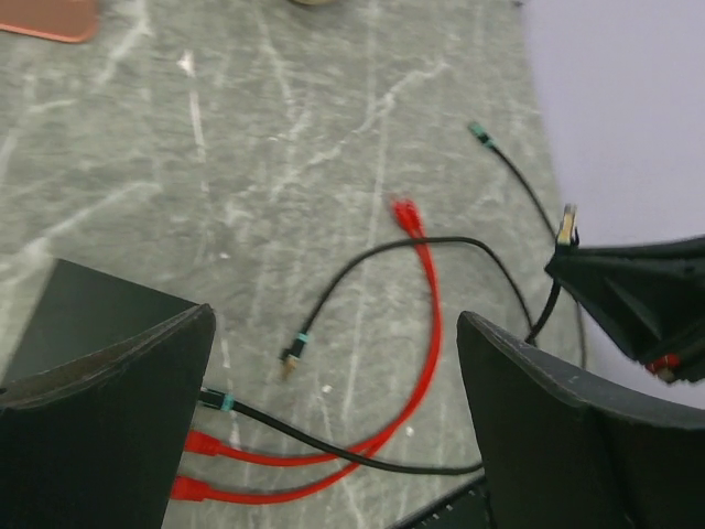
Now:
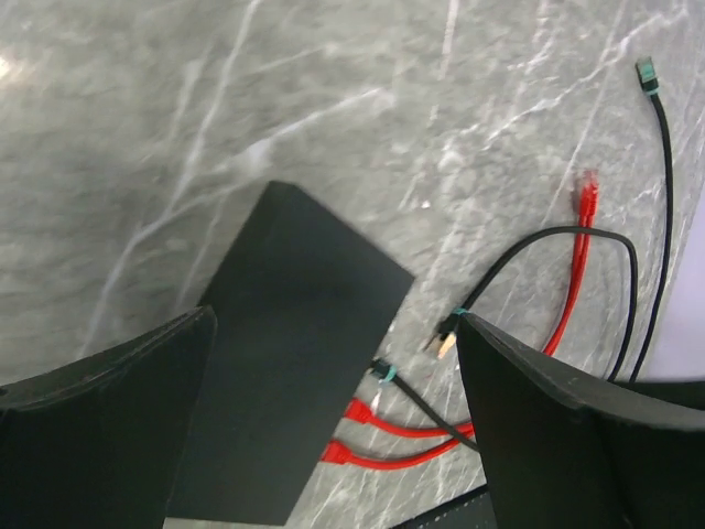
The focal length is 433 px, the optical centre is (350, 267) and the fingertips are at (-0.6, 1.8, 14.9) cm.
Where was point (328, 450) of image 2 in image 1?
[175, 486]
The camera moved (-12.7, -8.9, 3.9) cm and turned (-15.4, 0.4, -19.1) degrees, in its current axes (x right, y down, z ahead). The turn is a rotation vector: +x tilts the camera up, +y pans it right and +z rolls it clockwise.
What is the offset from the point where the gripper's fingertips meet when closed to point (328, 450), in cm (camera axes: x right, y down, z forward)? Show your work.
Match in image 1: (175, 486)
Lens distortion: small
With the camera's turn undone = (175, 486) rotated by (15.4, -0.4, 19.1) degrees = (145, 294)
Disparity in x = 145 − 328 = -183 px
Pixels from centre = 145 − 350 = -205 px
Depth = (focal length × move right − pixels from centre × move ahead) ÷ disparity = (433 × (-12.7) − (-205) × 3.9) ÷ (-183) = (-5499.1 − (-799.5)) ÷ (-183) = -4699.6 ÷ (-183) = 25.7 cm
Right of the camera = (x − centre x) × depth ÷ focal length = (328 − 350) × 25.7 ÷ 433 = -1.3 cm
Down from the camera = (y − centre y) × depth ÷ focal length = (450 − 267) × 25.7 ÷ 433 = 10.9 cm
From the fingertips = (right, down, depth) − fingertips = (-1.3, 10.9, 25.7) − (-0.6, 1.8, 14.9) = (-0.7, 9.1, 10.8) cm
If I closed now, would that point be between the fingertips? no
